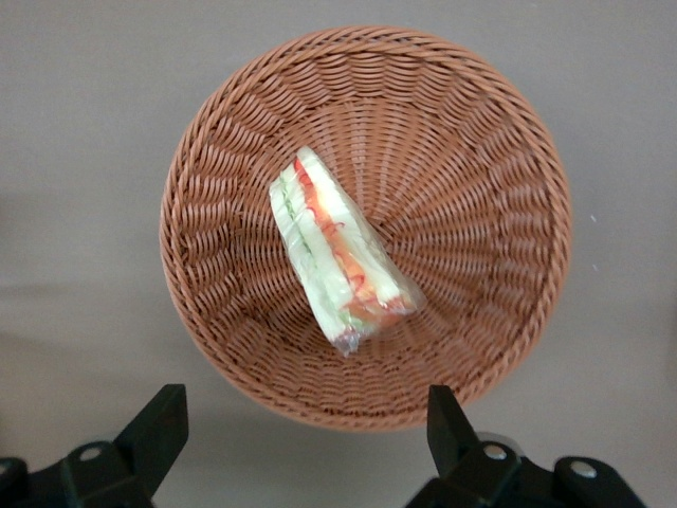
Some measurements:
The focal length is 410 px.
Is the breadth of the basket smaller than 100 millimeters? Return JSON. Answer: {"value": false}
